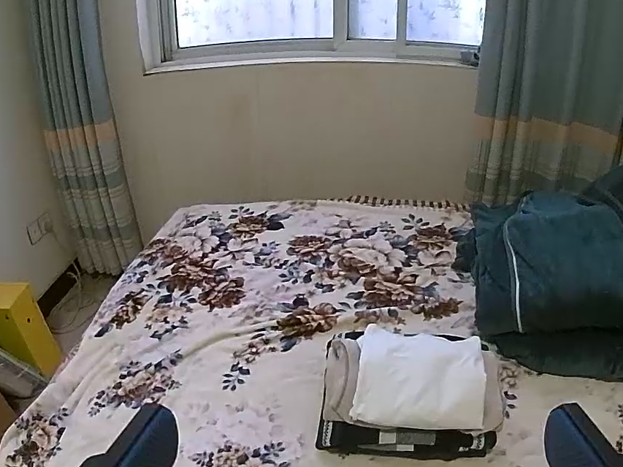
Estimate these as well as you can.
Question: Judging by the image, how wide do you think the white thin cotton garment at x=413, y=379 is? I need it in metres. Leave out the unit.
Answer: 0.21

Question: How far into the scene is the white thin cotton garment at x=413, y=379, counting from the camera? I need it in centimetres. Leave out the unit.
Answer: 71

